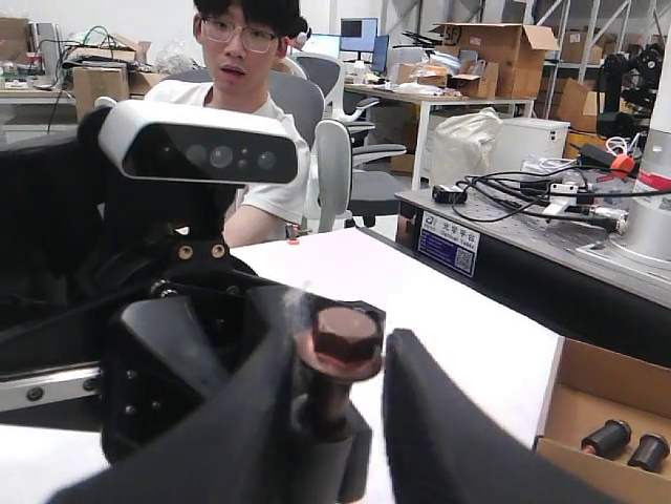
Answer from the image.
1. What depth would a depth sensor at the camera report for the surface at column 247, row 441? Use a full sentence.
From the viewpoint of this photo, the surface at column 247, row 441 is 7.4 centimetres away.
2. checking depth order, the surface at column 622, row 418 or the surface at column 189, row 222 nearer the camera? Use a full sentence.
Of the surface at column 622, row 418 and the surface at column 189, row 222, the camera is closer to the surface at column 189, row 222.
3. Work out how far the surface at column 161, row 90 is from the camera's viewpoint. Use a full sentence.
Relative to the camera, the surface at column 161, row 90 sits at a depth of 108.8 centimetres.
